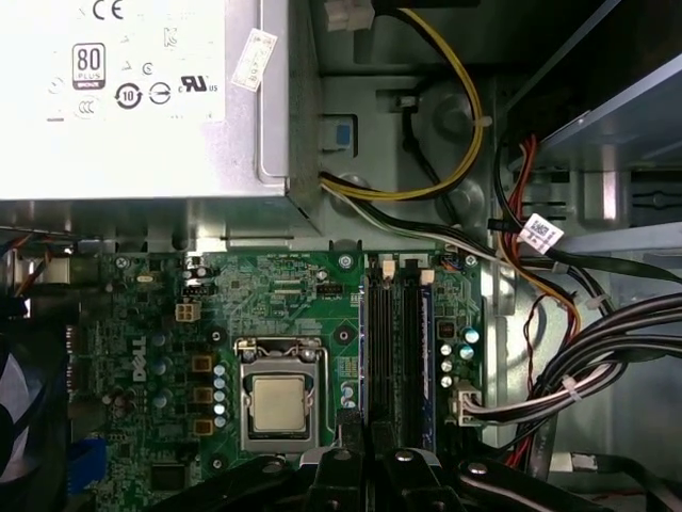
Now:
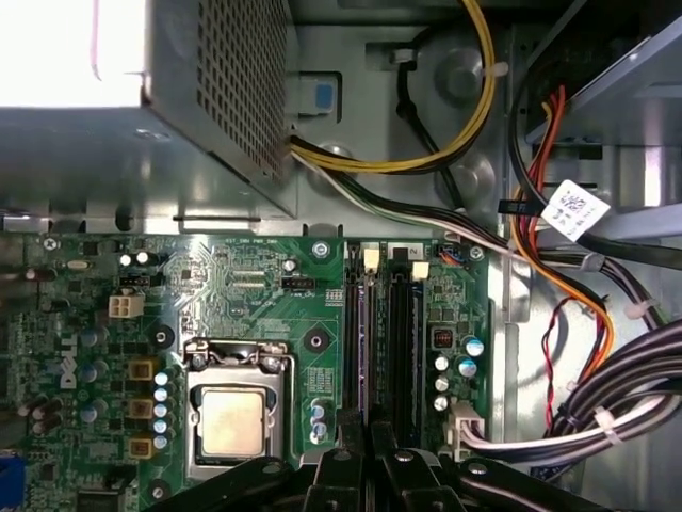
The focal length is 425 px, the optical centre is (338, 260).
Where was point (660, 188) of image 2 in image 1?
[615, 204]
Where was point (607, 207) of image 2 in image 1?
[563, 232]
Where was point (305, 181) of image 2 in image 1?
[329, 204]
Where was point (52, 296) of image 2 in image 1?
[124, 305]
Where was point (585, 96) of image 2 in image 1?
[551, 142]
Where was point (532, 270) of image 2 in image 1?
[515, 273]
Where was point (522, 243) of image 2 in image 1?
[507, 253]
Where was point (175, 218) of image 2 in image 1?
[222, 238]
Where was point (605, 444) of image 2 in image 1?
[570, 401]
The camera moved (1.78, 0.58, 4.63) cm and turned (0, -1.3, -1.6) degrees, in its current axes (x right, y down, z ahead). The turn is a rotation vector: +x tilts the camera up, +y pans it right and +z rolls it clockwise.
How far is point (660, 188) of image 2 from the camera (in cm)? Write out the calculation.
Same point in image 1: (615, 204)
Lens distortion: small
Corrected for the turn = (615, 204) rotated by (0, 1.3, 1.6) degrees = (630, 211)
Disparity in x = 630 − 660 = -30 px
Pixels from centre = 630 − 338 = 292 px
Depth = (focal length × move right − pixels from centre × move ahead) / disparity = (425 × 1.78 − 292 × 4.63) / (-30) = (756.5 − 1351.96) / (-30) = -595.46 / (-30) = 19.8 cm
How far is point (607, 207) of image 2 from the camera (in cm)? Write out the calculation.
Same point in image 1: (563, 232)
Lens distortion: small
Corrected for the turn = (563, 232) rotated by (0, 1.3, 1.6) degrees = (576, 238)
Disparity in x = 576 − 607 = -31 px
Pixels from centre = 576 − 338 = 238 px
Depth = (focal length × move right − pixels from centre × move ahead) / disparity = (425 × 1.78 − 238 × 4.63) / (-31) = (756.5 − 1101.94) / (-31) = -345.44 / (-31) = 11.1 cm
